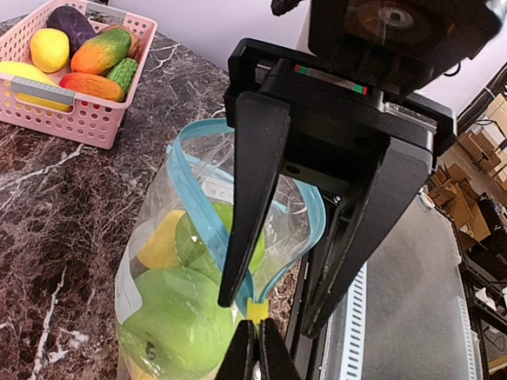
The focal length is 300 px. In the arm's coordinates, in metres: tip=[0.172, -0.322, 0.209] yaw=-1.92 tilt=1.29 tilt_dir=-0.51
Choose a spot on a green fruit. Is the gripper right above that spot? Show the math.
Green fruit: at (176, 336)
Spot straight below the gripper: (185, 364)
Gap right in the image: about -0.008 m
Gap up in the image: about 0.014 m
Image right, in the arm's axes = (cos(yaw), sin(yaw)) = (cos(-1.92), sin(-1.92)) = (-0.342, -0.940)
Image up, in the arm's axes = (-sin(yaw), cos(yaw)) = (0.940, -0.342)
Move = gap right * image right + gap up * image up = -0.008 * (-0.342, -0.940) + 0.014 * (0.940, -0.342) = (0.016, 0.003) m
Target = tip + move = (0.172, -0.322) + (0.016, 0.003) = (0.188, -0.319) m
Length of the move = sqrt(0.016^2 + 0.003^2) = 0.016 m
Lined up (within 0.02 m)? 0.016 < 0.02, so yes
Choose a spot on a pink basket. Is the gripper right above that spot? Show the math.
Pink basket: at (92, 123)
Spot straight below the gripper: (185, 364)
Gap right in the image: about -0.133 m
Gap up in the image: about 0.241 m
Image right, in the arm's axes = (cos(yaw), sin(yaw)) = (cos(-1.92), sin(-1.92)) = (-0.342, -0.940)
Image up, in the arm's axes = (-sin(yaw), cos(yaw)) = (0.940, -0.342)
Move = gap right * image right + gap up * image up = -0.133 * (-0.342, -0.940) + 0.241 * (0.940, -0.342) = (0.272, 0.043) m
Target = tip + move = (0.172, -0.322) + (0.272, 0.043) = (0.444, -0.279) m
Length of the move = sqrt(0.272^2 + 0.043^2) = 0.275 m
Lined up (within 0.02 m)? 0.275 >= 0.02, so no
